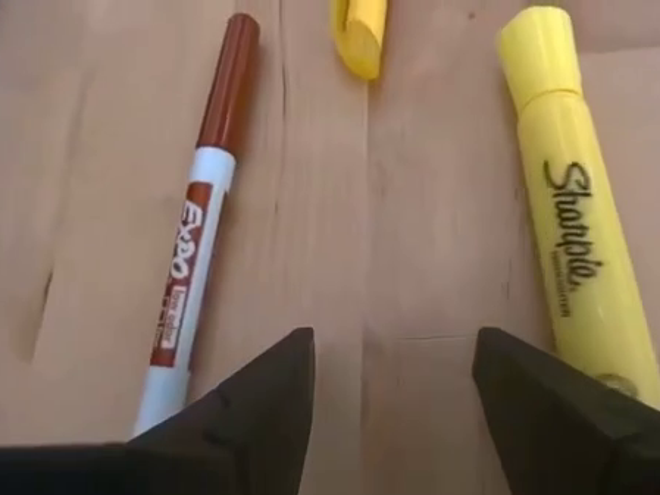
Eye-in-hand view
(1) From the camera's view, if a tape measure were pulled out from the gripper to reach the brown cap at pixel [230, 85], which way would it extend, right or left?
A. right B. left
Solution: B. left
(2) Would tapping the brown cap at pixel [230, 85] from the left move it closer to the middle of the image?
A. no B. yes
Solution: B. yes
